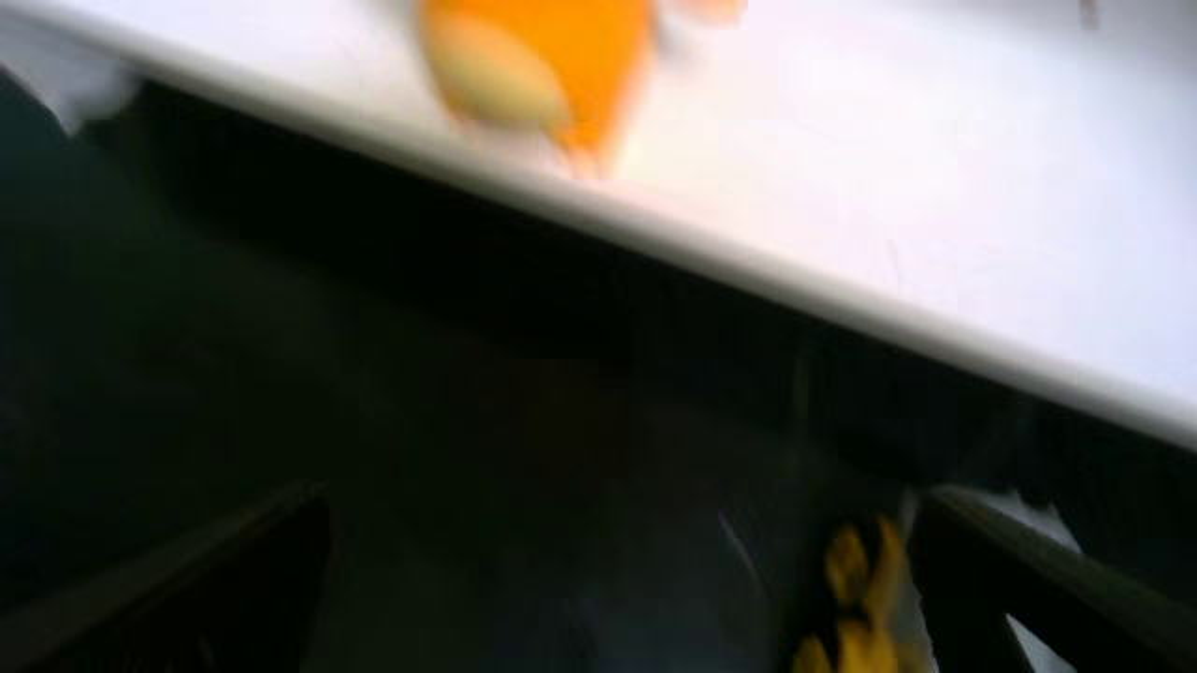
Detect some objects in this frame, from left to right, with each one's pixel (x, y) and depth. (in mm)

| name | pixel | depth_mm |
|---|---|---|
| orange plush toy | [565, 70] | 170 |
| yellow object | [863, 586] | 245 |
| white object | [1001, 189] | 214 |

